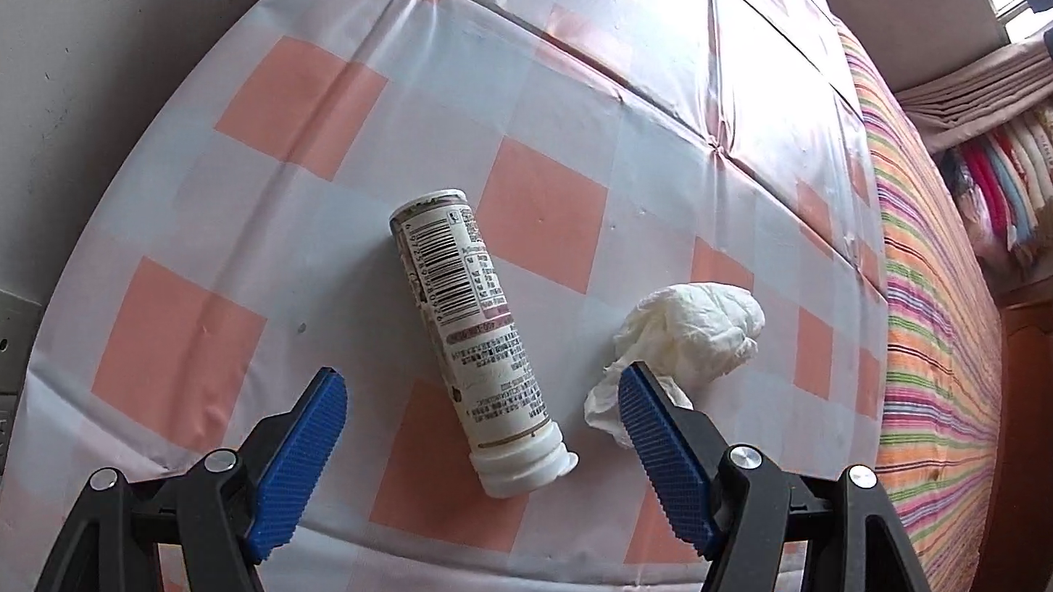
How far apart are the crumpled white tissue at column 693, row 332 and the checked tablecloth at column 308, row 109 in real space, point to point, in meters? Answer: About 0.17 meters, straight-line.
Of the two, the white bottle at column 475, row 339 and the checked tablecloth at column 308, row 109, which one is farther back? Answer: It's the checked tablecloth.
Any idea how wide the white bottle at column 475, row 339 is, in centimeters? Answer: Somewhere near 3 centimeters.
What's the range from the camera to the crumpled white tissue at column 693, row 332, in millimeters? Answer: Its depth is about 152 millimeters.
